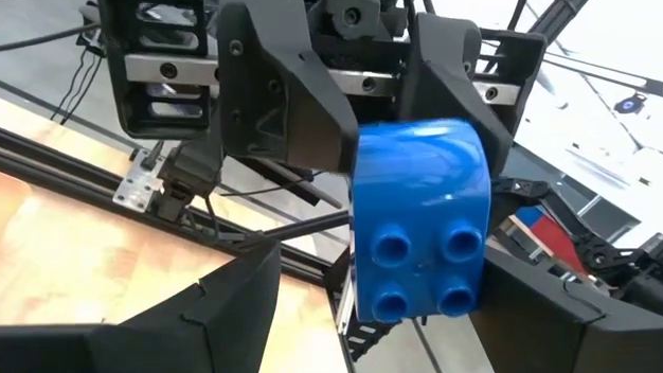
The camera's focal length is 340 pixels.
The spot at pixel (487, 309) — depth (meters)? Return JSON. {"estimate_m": 0.085}
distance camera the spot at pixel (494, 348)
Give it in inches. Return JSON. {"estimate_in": 3.2}
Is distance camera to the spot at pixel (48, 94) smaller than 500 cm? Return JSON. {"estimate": true}
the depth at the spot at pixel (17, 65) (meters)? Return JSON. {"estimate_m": 2.079}
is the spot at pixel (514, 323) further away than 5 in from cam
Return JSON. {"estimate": false}
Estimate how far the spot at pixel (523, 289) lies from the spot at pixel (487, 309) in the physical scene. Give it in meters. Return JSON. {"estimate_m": 0.017}
